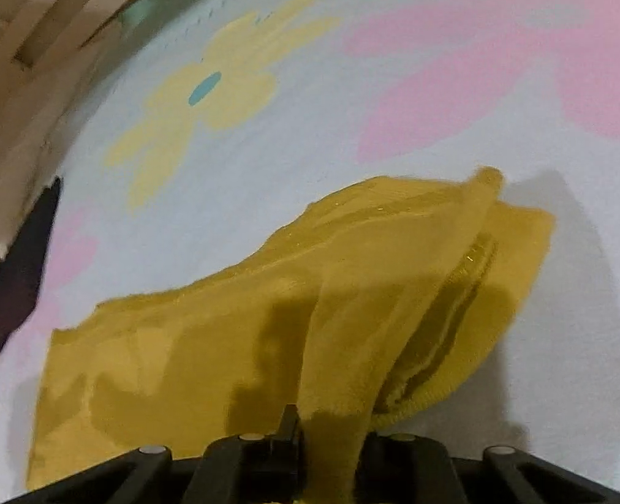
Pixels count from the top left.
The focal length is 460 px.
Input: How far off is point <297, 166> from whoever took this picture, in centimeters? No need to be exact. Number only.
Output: 31
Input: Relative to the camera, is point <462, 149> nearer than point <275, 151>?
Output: yes
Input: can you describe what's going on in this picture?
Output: a black gripper at the bottom of the view is holding a piece of mustard yellow fabric, with part of it pulled up into a fold. it's over a pale sheet-like surface printed with big pink and yellow flowers. there's something dark at the left edge and something brownish in the top left corner.
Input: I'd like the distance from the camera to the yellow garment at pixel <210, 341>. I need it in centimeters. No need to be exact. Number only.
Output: 23
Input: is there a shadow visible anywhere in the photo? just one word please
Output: yes
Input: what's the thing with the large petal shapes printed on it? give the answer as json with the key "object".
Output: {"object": "pale floral-print sheet or cloth"}
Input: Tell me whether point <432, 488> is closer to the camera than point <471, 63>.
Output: yes
